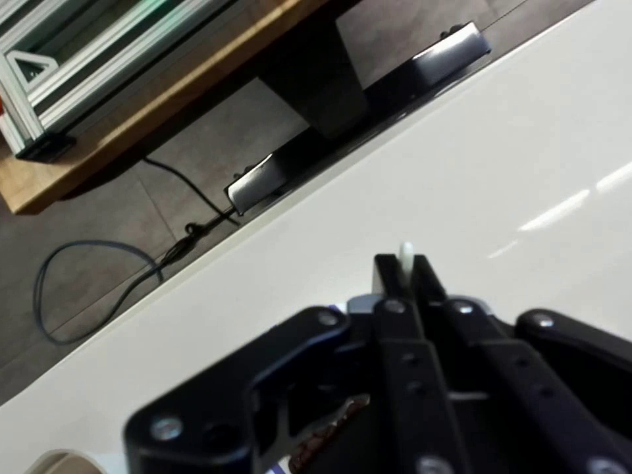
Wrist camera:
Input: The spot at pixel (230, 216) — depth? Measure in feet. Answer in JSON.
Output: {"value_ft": 4.1}
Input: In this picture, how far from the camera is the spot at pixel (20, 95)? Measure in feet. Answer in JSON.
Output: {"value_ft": 1.3}
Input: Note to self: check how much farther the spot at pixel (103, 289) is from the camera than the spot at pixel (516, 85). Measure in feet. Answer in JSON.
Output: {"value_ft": 3.5}
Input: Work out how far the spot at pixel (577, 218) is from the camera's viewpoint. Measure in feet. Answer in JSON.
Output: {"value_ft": 0.9}
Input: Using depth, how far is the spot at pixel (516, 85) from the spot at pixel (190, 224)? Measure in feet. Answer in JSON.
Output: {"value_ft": 3.6}
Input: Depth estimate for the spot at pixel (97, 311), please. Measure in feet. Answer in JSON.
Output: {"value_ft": 4.4}
